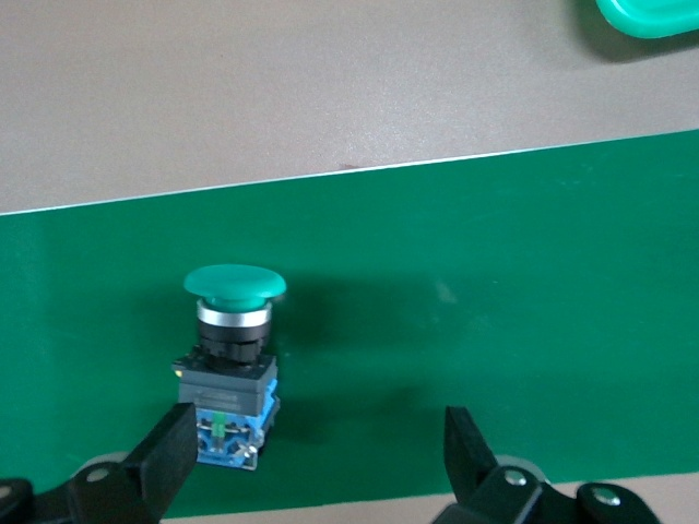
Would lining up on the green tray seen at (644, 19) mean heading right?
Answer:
Yes.
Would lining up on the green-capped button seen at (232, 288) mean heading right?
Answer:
No.
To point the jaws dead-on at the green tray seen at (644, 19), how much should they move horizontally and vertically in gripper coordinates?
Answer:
15.8 centimetres to the right and 17.6 centimetres up.
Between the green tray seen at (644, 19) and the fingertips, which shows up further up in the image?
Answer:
The green tray seen at (644, 19).
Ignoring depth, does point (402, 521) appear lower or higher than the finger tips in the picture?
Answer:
Lower.
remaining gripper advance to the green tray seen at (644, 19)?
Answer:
~6.6 centimetres.
